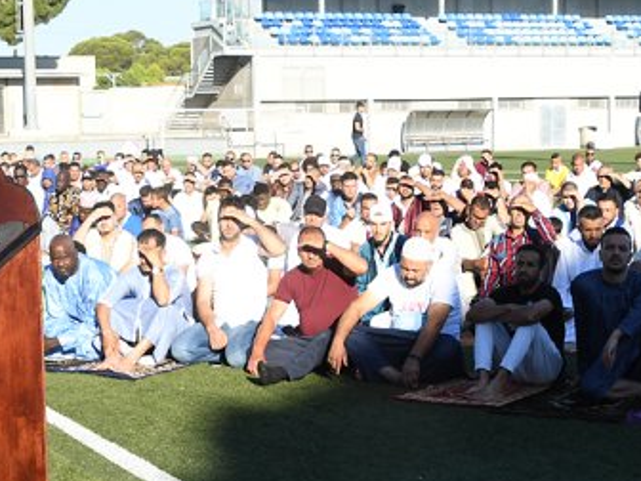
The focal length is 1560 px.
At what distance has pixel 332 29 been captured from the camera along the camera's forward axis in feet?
168

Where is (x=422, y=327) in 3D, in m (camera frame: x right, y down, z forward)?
(0.64, 0.55, 9.81)

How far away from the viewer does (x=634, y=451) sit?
7.68m

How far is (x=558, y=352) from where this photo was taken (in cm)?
948

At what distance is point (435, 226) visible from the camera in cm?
1035

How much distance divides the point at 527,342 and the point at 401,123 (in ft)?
132

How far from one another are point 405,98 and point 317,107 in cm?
293

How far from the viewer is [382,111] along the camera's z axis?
4938 cm

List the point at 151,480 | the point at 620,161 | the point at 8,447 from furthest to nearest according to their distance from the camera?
the point at 620,161
the point at 151,480
the point at 8,447

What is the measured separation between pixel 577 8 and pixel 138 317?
49900 mm

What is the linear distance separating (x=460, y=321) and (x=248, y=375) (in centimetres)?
142

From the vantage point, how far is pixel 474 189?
589 inches

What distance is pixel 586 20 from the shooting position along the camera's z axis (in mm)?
56115

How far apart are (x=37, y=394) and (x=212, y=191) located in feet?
45.7

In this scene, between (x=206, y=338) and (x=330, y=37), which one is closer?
(x=206, y=338)

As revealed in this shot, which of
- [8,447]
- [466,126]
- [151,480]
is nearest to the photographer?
[8,447]

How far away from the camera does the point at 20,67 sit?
53.5 metres

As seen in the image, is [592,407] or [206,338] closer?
[592,407]

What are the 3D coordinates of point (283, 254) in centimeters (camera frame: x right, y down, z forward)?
(-28, 11, 1190)

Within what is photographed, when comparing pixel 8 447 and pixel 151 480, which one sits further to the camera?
pixel 151 480

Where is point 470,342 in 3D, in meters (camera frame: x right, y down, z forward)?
(1.06, 0.72, 11.02)

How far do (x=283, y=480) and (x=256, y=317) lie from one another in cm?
372

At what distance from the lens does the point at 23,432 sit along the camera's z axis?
394cm
